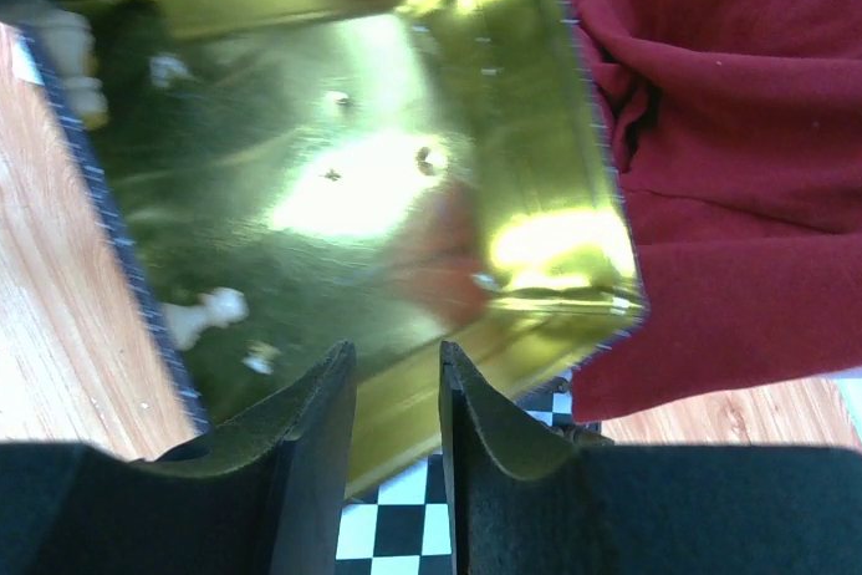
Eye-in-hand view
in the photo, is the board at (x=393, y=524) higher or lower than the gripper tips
lower
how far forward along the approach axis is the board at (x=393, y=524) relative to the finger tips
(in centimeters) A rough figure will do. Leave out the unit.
2
